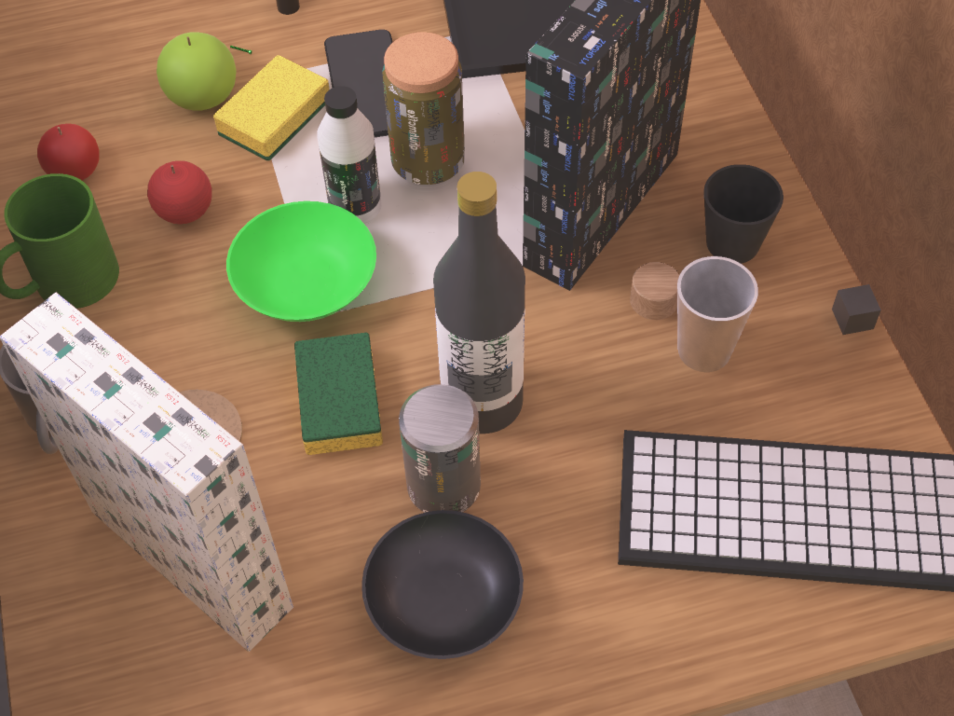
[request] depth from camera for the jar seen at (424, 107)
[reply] Around 134 centimetres.
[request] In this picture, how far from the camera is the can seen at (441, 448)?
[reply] Around 113 centimetres.
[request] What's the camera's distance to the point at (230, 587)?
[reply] Around 107 centimetres.
